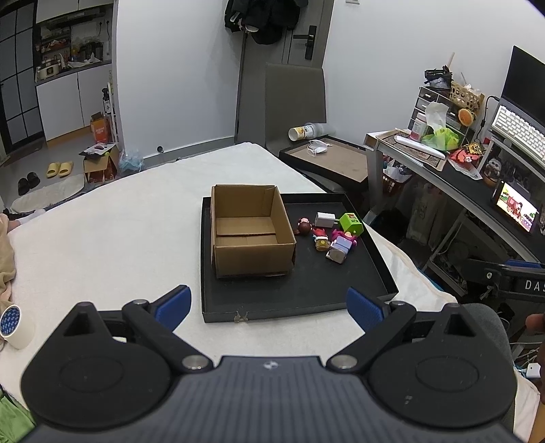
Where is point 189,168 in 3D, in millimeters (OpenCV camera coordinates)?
(-273, -204, 814)

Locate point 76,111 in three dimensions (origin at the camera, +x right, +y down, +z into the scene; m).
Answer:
(-2.002, -1.211, 1.842)

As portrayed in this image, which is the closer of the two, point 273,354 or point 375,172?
point 273,354

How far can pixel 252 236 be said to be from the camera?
1.935ft

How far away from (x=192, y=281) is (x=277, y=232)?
22.3cm

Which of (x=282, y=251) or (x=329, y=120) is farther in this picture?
(x=329, y=120)

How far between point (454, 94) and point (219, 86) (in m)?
1.565

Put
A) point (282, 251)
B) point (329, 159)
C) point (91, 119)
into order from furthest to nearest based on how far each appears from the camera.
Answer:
point (91, 119) → point (329, 159) → point (282, 251)

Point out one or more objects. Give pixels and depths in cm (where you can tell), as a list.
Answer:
- green block (352, 223): 60.4 cm
- white bed cover (102, 239): 54.0 cm
- white charger (325, 220): 63.4 cm
- tape roll (14, 325)
- open cardboard box (250, 235): 59.2 cm
- black tray (300, 293): 50.1 cm

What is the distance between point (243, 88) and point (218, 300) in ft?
5.699

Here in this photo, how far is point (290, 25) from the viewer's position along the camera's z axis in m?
1.106

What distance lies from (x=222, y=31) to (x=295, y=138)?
1.084 meters

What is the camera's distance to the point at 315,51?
1110 mm

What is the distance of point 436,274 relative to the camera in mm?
888

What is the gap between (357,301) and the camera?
120 mm

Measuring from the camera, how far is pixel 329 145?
1.166m

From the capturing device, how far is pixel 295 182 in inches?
31.82

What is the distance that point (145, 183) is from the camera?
73.1 centimetres
